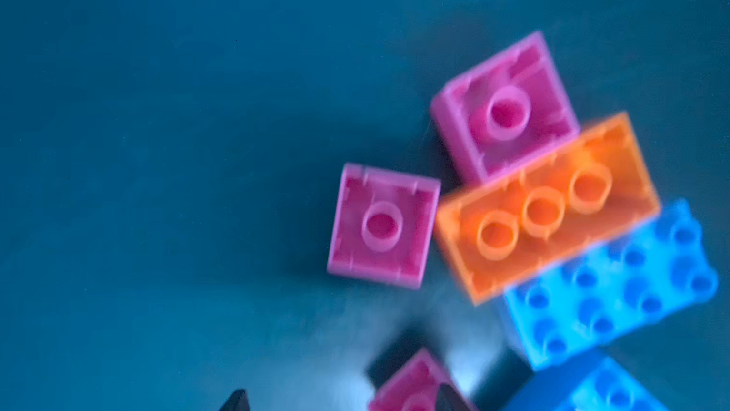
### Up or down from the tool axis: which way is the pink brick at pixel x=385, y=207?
up

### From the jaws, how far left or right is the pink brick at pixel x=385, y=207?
right: 1.7 cm

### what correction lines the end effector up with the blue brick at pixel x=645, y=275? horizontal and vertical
right: 10.4 cm, up: 2.3 cm

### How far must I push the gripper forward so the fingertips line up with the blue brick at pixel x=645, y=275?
about 2.5 cm

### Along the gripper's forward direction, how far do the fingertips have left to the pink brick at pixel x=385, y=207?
about 3.7 cm

